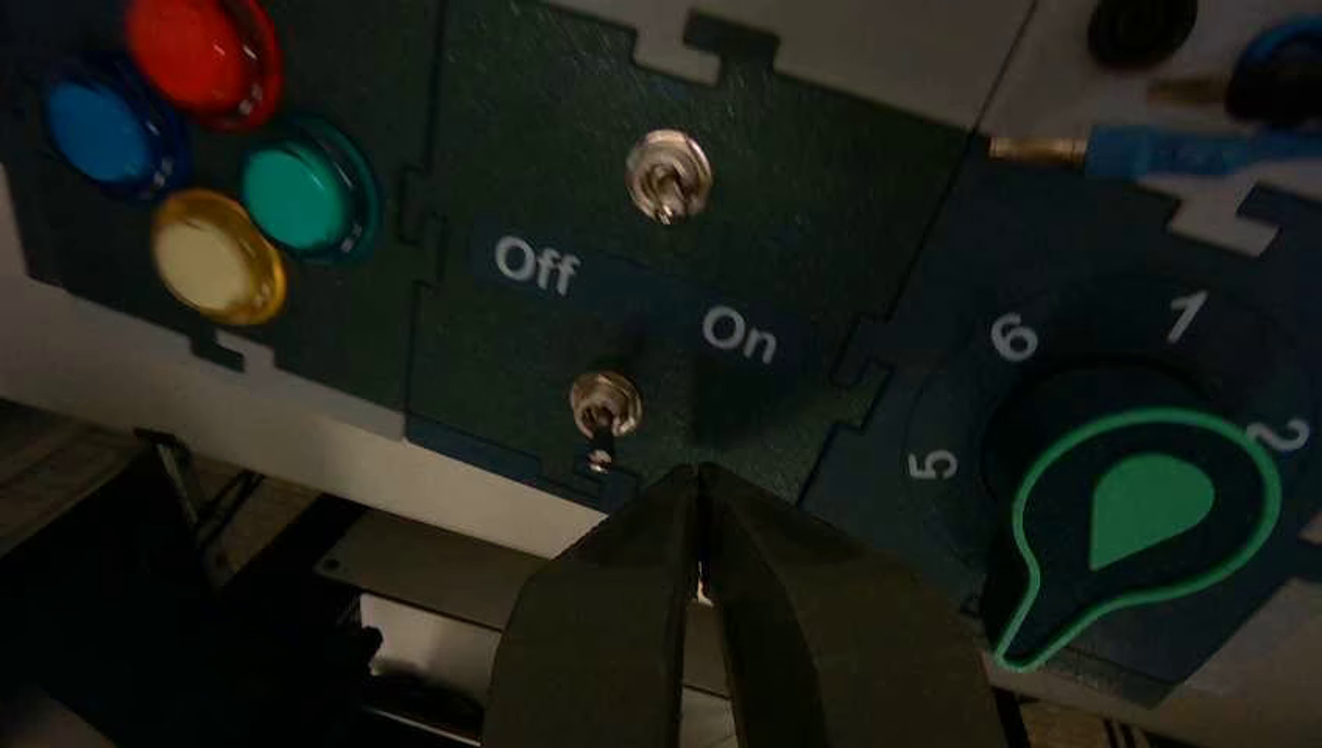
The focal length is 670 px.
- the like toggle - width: 16 mm
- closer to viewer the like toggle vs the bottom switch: the like toggle
